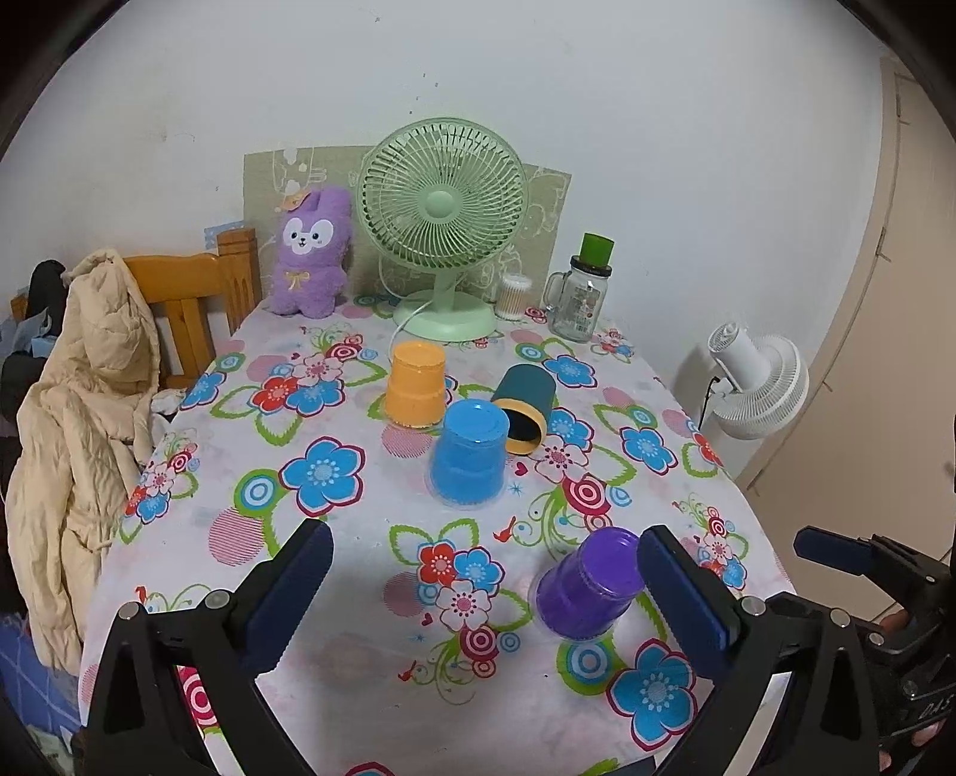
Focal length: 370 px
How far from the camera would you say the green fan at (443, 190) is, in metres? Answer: about 0.373 metres
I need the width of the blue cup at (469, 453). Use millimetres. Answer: about 60 millimetres
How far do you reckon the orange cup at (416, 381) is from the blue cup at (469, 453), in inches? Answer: about 4.2 inches
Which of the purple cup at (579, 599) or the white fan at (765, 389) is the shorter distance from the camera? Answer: the purple cup
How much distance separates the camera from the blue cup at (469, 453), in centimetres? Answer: about 28.6 centimetres
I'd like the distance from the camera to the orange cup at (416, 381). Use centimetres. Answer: about 35.4 centimetres
